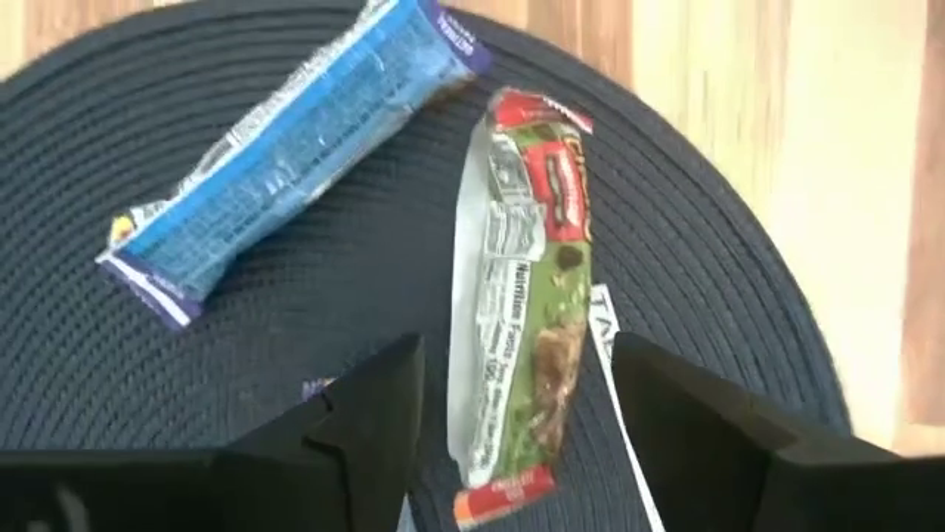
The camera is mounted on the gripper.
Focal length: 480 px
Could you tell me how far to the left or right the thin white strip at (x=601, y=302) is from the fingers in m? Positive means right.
0.030
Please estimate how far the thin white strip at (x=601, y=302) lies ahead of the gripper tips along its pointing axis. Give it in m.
0.044
